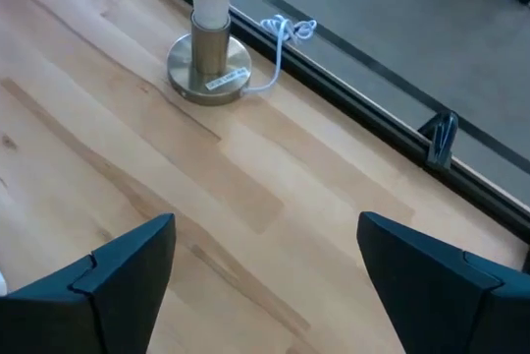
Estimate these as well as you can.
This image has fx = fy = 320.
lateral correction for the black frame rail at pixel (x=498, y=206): Right
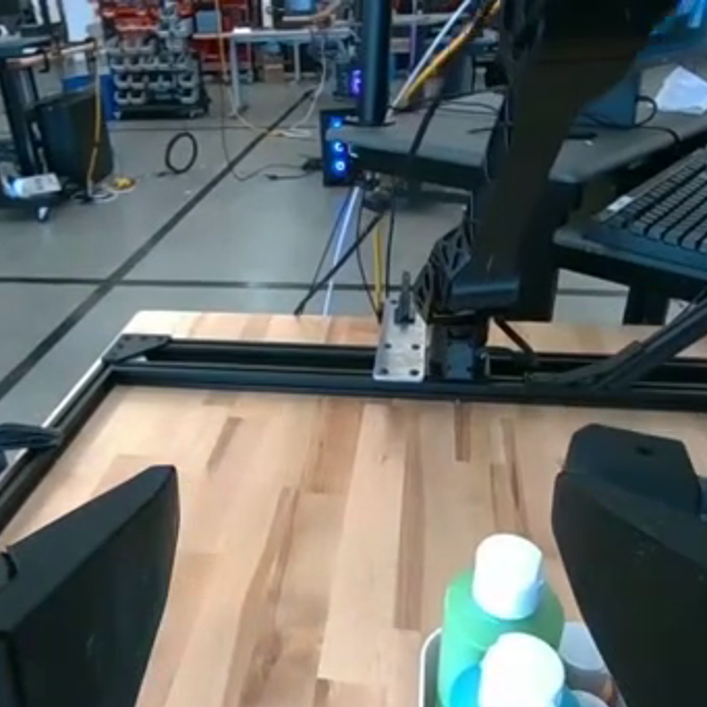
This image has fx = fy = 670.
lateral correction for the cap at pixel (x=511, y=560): Right
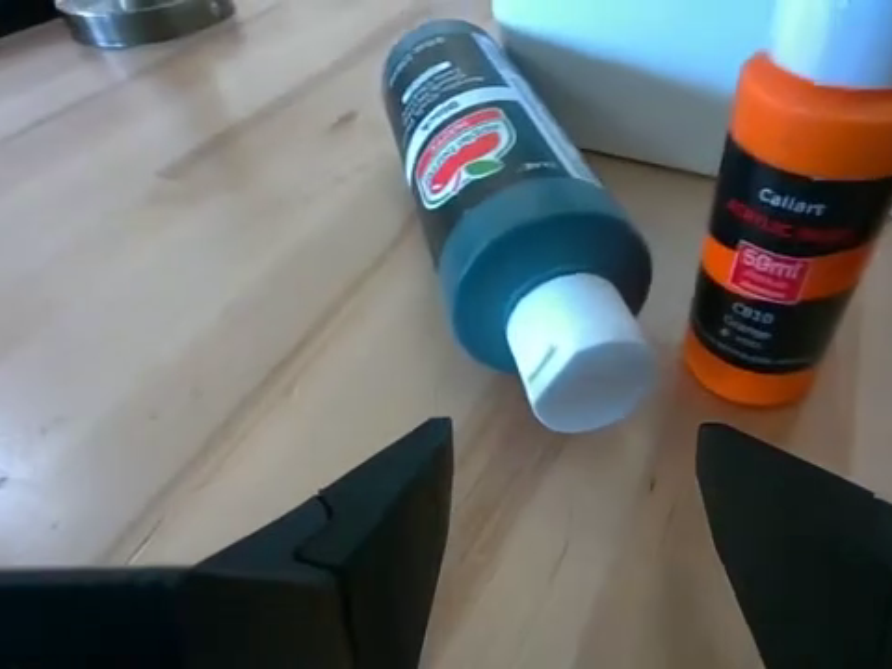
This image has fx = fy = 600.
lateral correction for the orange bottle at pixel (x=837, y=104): Right
